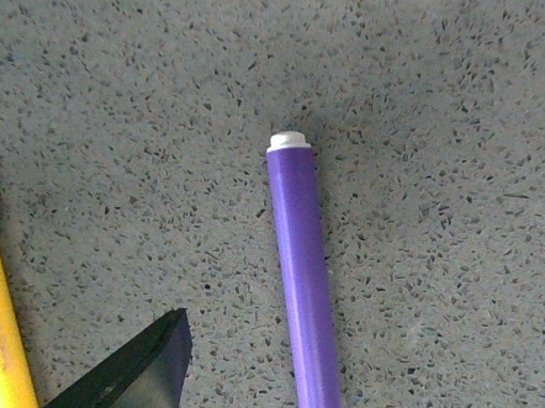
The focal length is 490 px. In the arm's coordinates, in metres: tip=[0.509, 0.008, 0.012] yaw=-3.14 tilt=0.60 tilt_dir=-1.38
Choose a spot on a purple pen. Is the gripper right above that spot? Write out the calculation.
Purple pen: at (305, 312)
Going straight down, the gripper lands at: (383, 301)
Error right in the image ≈ -0.026 m
Error up in the image ≈ -0.003 m
Image right, in the arm's axes = (cos(yaw), sin(yaw)) = (cos(-3.14), sin(-3.14)) = (-1.000, -0.002)
Image up, in the arm's axes = (-sin(yaw), cos(yaw)) = (0.002, -1.000)
Move = error right × image right + error up × image up = -0.026 × (-1.000, -0.002) + (-0.003) × (0.002, -1.000) = (0.026, 0.003) m
Target = tip + move = (0.509, 0.008) + (0.026, 0.003) = (0.535, 0.011) m
Length of the move = √(0.026² + 0.003²) = 0.026 m
Lined up (within 0.02 m)? 0.026 ≥ 0.02, so no
